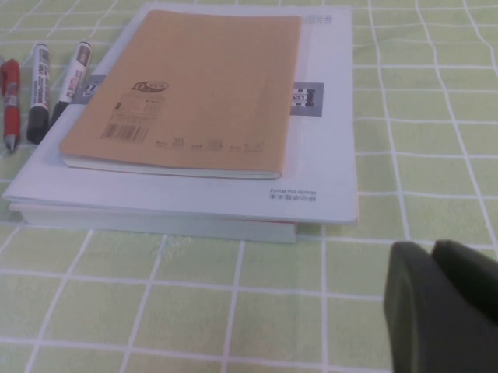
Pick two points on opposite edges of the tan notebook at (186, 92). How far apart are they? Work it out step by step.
True size ≈ 14.2 cm
Edge pixels: (99, 88), (291, 98)
Apparent size = √((291 − 99)² + (98 − 88)²) = 192 px
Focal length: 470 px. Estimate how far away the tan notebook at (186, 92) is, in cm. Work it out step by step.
Depth = focal length × true size ÷ apparent size = 470 × 14.2 ÷ 192 = 34.8 cm
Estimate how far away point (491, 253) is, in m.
0.26
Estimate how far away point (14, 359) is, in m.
0.23
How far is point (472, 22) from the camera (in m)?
0.46
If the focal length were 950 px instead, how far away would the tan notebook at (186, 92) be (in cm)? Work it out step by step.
Depth = focal length × true size ÷ apparent size = 950 × 14.2 ÷ 192 = 70.3 cm
